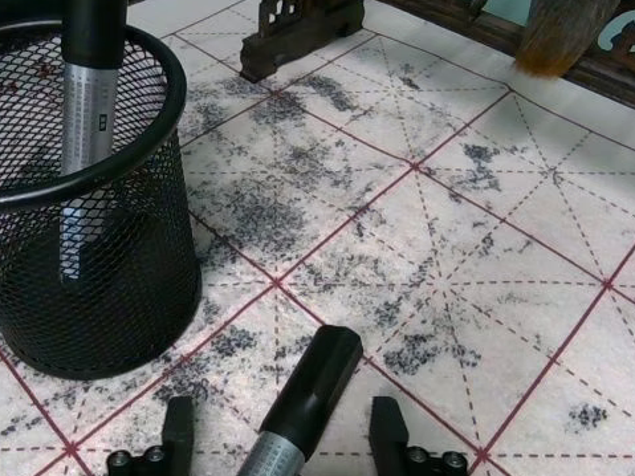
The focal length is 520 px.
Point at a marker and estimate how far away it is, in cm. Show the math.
Position in the image: (297, 416)
Opposite edges: (264, 421), (315, 448)
Size in pixels = sqrt((315 - 264)^2 + (448 - 421)^2) = 58 px
Real size: about 1.9 cm
Distance from the camera = focal length * real size / size in pixels = 520 * 1.9 / 58 = 17.0 cm
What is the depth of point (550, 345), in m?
0.21
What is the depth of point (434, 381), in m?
0.20
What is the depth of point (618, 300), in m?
0.22
